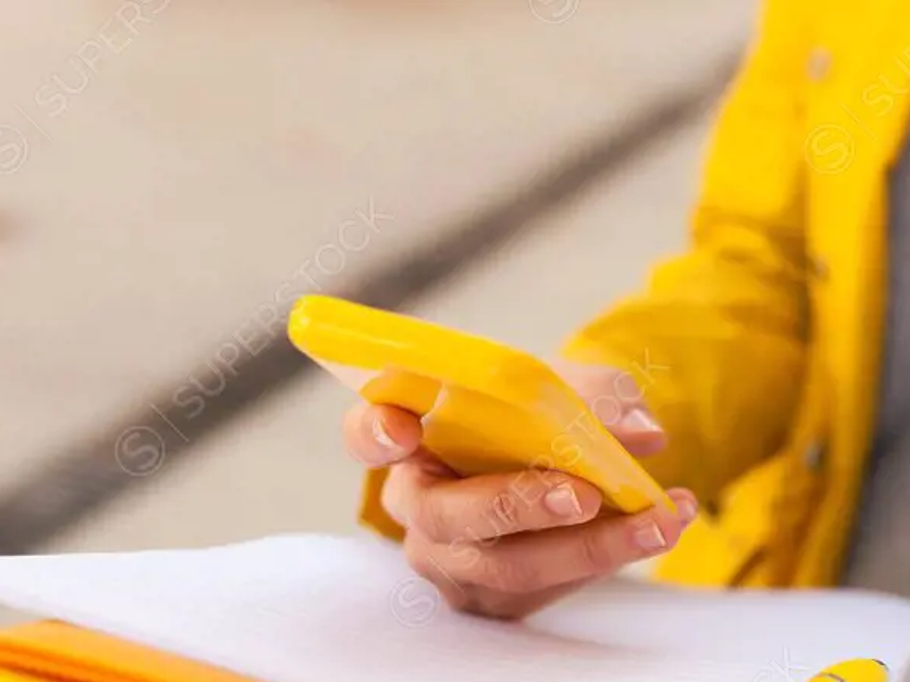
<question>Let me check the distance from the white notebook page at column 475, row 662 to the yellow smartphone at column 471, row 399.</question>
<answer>Roughly 3.1 in in a straight line.</answer>
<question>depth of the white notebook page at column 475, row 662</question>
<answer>About 21.8 in from the camera.</answer>
